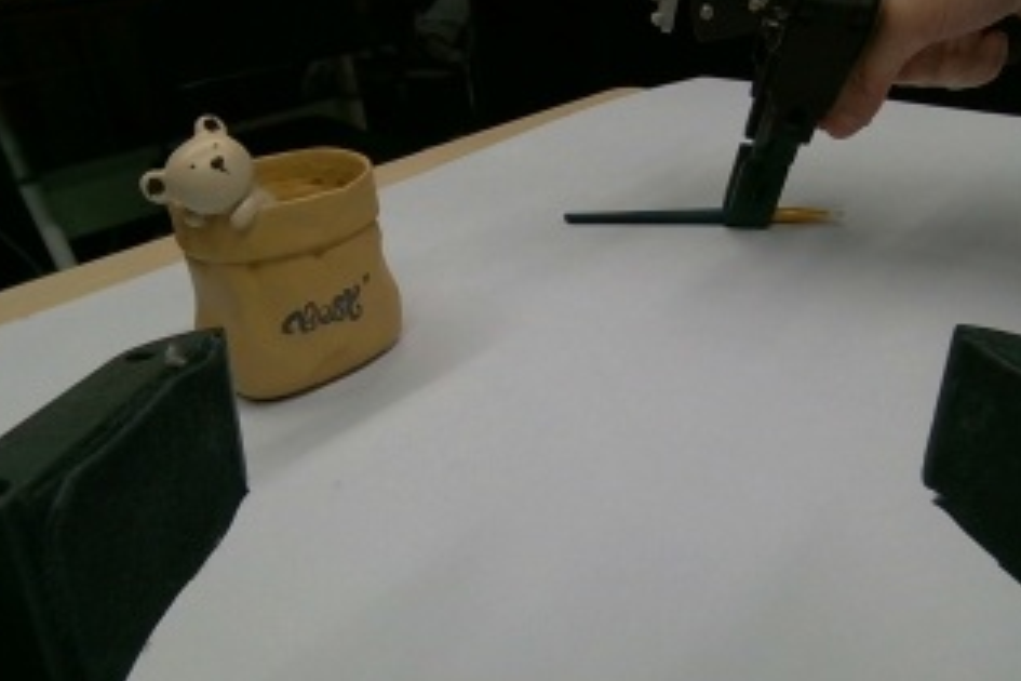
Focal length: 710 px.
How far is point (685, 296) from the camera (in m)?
0.328
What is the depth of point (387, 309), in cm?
29.5
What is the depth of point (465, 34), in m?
1.951
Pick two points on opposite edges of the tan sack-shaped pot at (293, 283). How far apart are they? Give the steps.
True size: about 10.0 cm
Opposite edges: (263, 157), (316, 384)
Size in pixels = sqrt((316 - 263)^2 + (384 - 157)^2) = 233 px
